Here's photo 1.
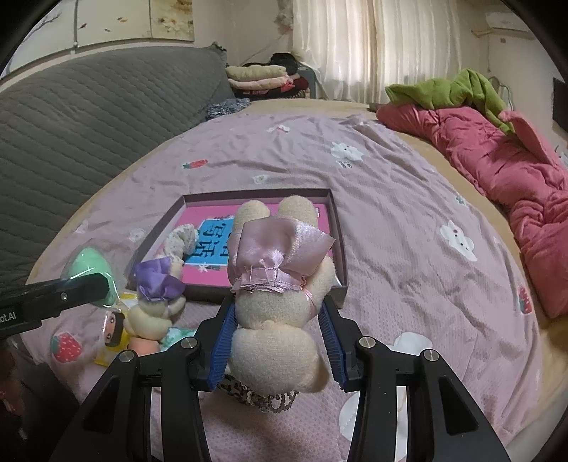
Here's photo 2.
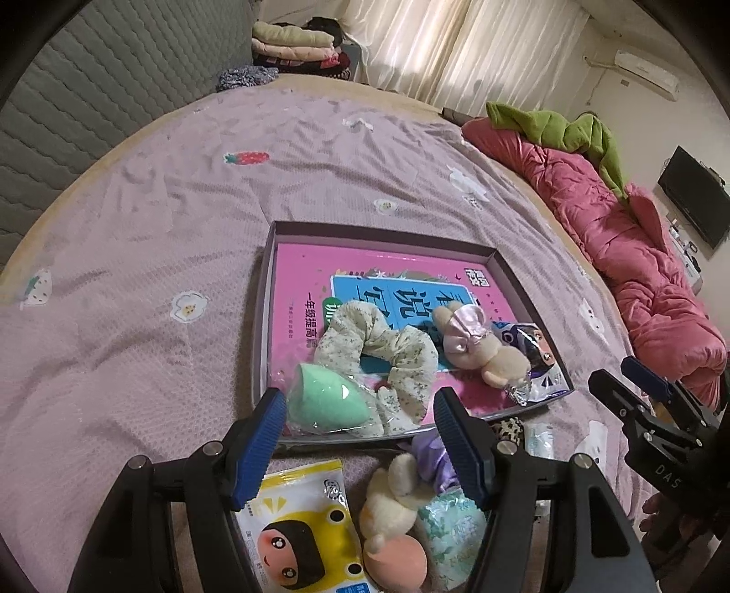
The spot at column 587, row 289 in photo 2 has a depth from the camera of 456 mm.
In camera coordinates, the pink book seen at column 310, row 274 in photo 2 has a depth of 282 mm.
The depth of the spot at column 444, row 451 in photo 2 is 129 mm.
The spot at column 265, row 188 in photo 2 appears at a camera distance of 344 mm.
